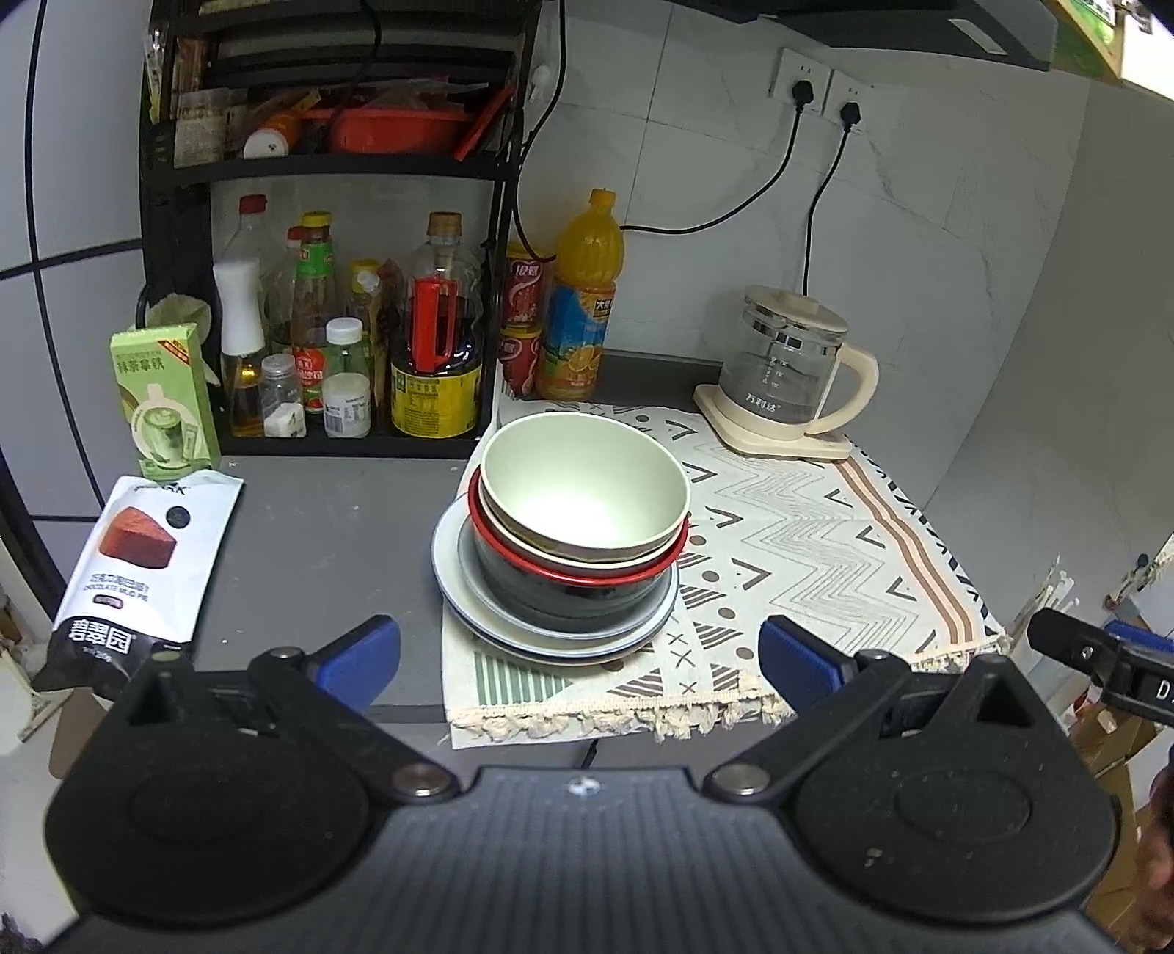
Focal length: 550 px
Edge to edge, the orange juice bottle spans 2.9 inches.
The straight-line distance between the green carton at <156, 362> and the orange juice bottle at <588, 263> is 19.0 inches.
